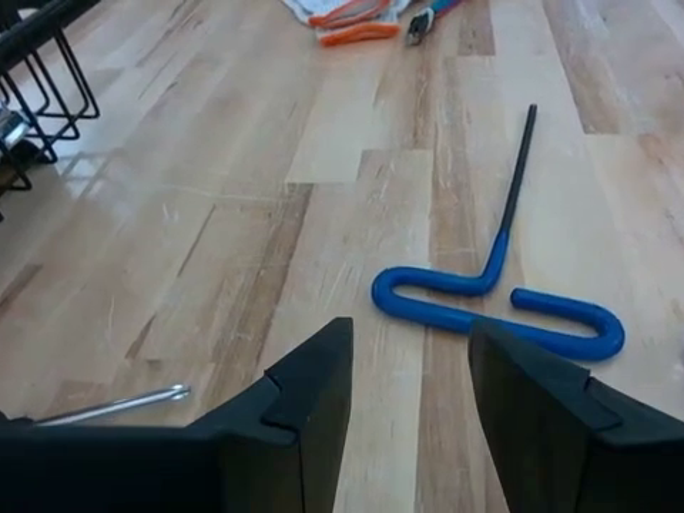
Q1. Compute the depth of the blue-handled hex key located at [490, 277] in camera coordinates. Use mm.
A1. ~203 millimetres

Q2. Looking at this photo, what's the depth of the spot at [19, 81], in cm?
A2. ~43.3 centimetres

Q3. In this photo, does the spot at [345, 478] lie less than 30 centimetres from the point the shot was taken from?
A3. yes

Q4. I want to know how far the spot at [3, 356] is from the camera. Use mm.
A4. ~221 millimetres

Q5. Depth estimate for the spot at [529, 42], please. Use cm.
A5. ~36.0 centimetres

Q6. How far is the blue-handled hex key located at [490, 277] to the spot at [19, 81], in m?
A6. ~0.457 metres

